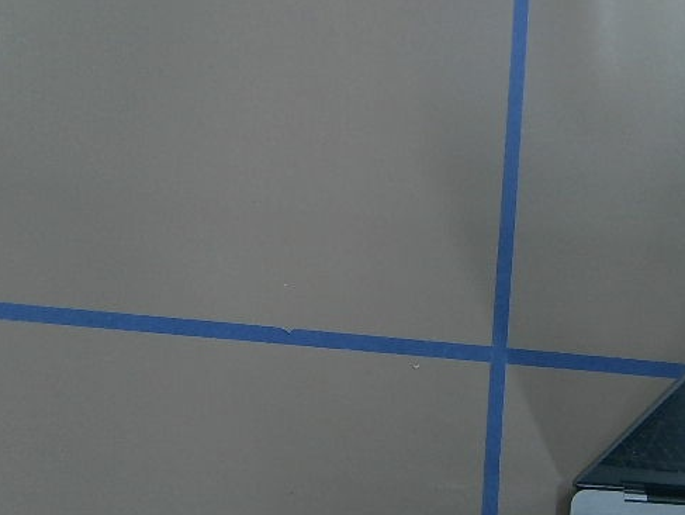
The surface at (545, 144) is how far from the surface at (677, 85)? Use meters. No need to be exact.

0.10 meters

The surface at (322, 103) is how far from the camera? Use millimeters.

421 millimeters

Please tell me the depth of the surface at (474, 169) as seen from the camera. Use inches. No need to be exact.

17 inches

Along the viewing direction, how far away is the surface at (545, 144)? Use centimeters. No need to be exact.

43 centimeters

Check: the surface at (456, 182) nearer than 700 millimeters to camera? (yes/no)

Yes

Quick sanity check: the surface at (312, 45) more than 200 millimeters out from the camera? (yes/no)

Yes

